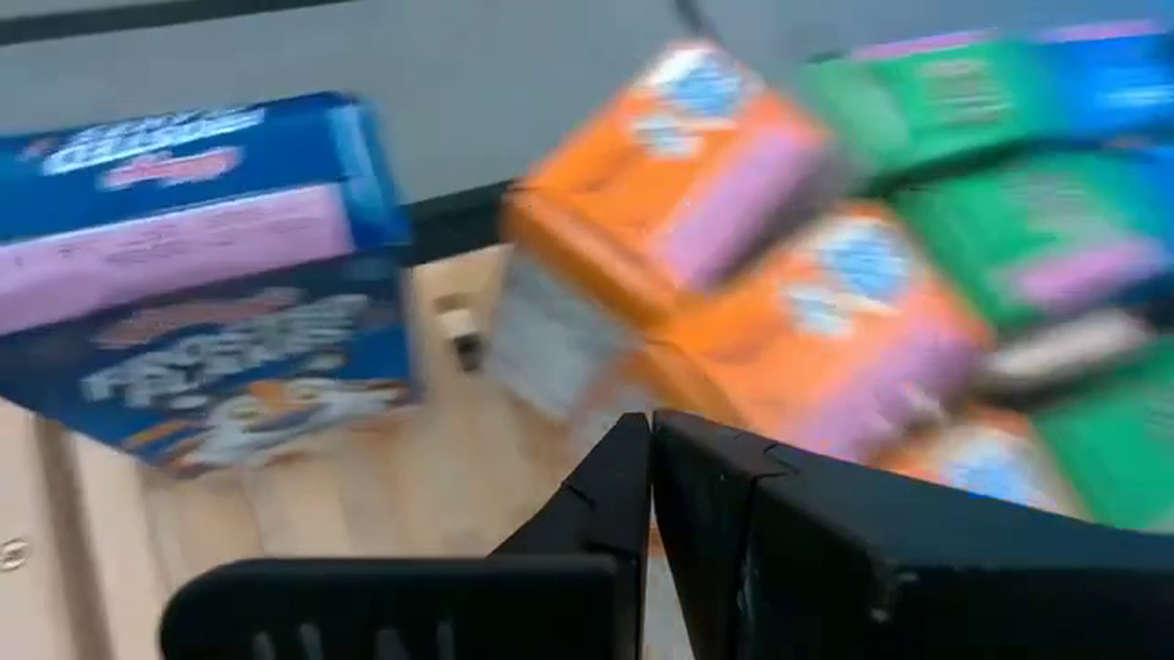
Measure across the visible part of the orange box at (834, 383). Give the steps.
Actual span ≈ 4.4 cm
Edge pixels: (756, 270), (879, 448)
Span in the image = sqrt((879 - 756)^2 + (448 - 270)^2) = 216 px
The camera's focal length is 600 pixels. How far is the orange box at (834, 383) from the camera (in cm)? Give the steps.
Distance from the camera = focal length * actual span / span in the image = 600 * 4.4 / 216 = 12.2 cm
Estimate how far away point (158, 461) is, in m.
0.169
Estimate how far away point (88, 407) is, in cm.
12.6
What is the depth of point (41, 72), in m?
1.278
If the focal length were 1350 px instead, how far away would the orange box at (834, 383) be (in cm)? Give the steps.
Distance from the camera = focal length * actual span / span in the image = 1350 * 4.4 / 216 = 27.5 cm
